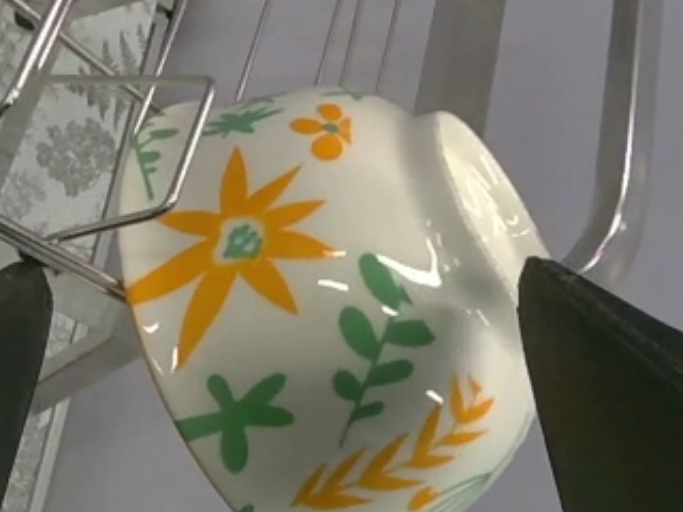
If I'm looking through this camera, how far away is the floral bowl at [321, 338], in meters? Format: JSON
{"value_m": 0.149}
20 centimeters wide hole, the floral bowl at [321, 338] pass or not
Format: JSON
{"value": true}
